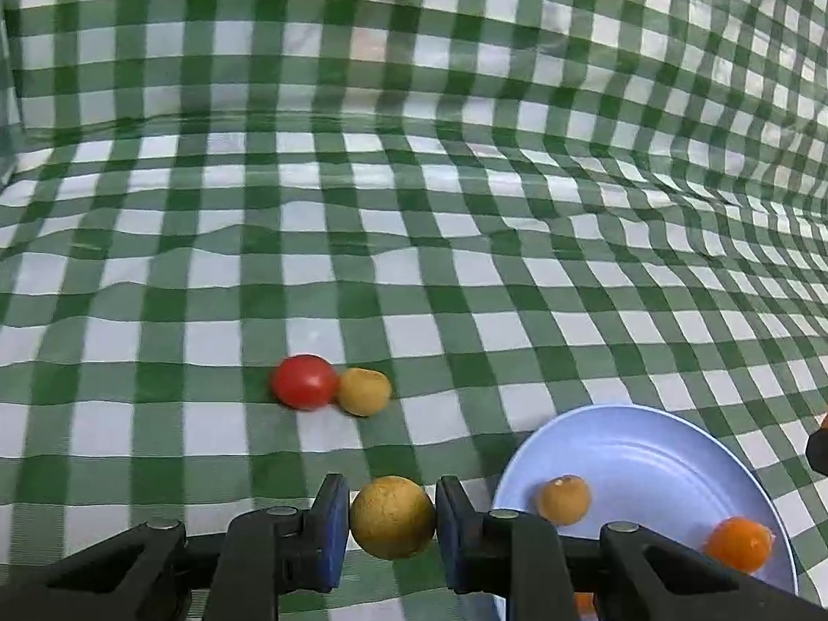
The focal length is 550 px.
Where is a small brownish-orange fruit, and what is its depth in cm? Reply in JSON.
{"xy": [565, 498], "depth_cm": 25.7}
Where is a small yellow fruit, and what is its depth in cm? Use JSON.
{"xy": [392, 517], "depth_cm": 13.0}
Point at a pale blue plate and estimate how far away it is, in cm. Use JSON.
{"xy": [638, 454], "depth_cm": 30.3}
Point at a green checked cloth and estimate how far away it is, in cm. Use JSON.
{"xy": [190, 278], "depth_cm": 32.9}
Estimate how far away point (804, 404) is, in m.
0.381
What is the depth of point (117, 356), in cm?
27.9
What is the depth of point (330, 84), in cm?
45.6
